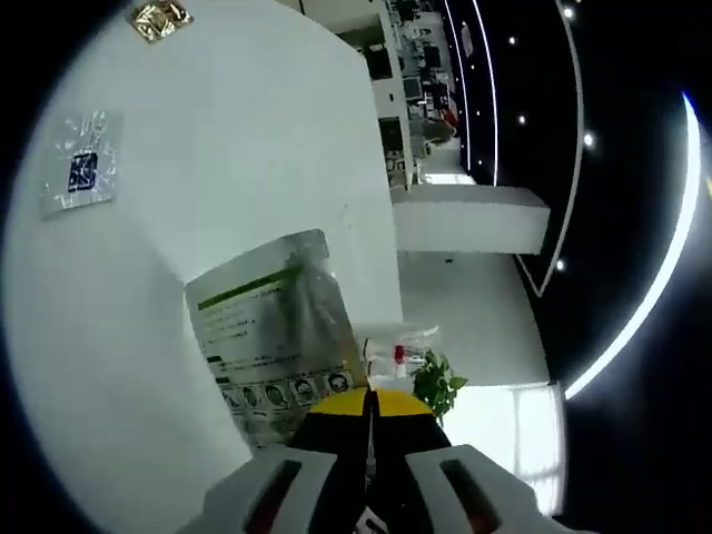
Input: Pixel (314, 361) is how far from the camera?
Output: Somewhere near 12.1 centimetres.
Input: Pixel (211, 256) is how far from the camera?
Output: Somewhere near 16.3 centimetres.
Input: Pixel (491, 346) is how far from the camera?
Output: Somewhere near 249.7 centimetres.
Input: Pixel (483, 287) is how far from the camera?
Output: Somewhere near 311.1 centimetres.
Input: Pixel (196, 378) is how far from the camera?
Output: Somewhere near 13.8 centimetres.
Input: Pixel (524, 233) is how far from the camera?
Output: Somewhere near 239.8 centimetres.
